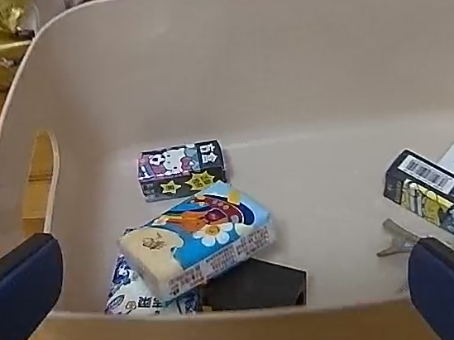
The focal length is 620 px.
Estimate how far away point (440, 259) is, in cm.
12.7
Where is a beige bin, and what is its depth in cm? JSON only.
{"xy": [344, 46], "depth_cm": 36.5}
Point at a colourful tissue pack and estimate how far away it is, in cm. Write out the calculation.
Location: (198, 240)
Edges: (136, 273), (260, 204)
Size in pixels = √((260 − 136)² + (273 − 204)²) = 142 px
Physical size ≈ 6.8 cm
Depth = focal length × physical size / size in pixels = 620 × 6.8 / 142 = 29.7 cm
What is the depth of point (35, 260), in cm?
12.6
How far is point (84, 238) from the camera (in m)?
0.33
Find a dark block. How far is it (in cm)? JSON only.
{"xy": [254, 287], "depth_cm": 28.2}
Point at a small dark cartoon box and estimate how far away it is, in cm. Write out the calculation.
Location: (183, 169)
Edges: (137, 179), (225, 163)
Size in pixels = √((225 − 137)² + (179 − 163)²) = 89 px
Physical size ≈ 5.2 cm
Depth = focal length × physical size / size in pixels = 620 × 5.2 / 89 = 36.2 cm
